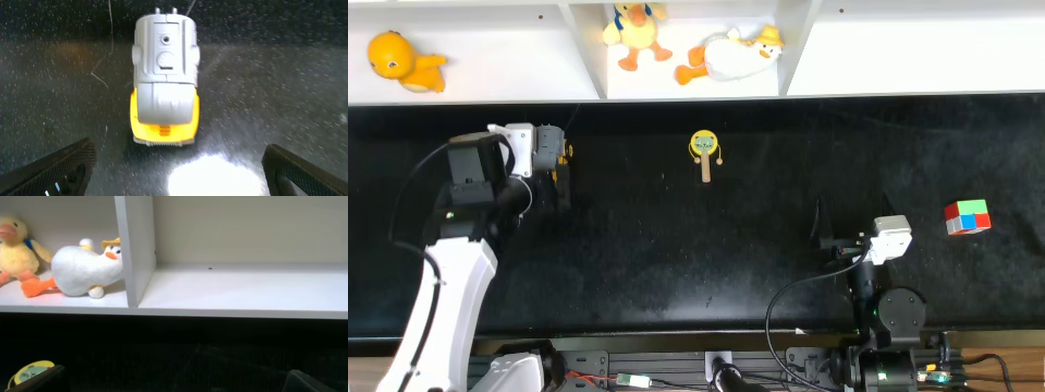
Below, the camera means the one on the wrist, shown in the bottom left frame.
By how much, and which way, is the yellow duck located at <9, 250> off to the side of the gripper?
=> 30.2 centimetres left
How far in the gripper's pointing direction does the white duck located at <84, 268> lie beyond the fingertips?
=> 24.1 centimetres
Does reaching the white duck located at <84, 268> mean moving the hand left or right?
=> left
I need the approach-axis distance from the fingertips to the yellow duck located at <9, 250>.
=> 31.6 centimetres
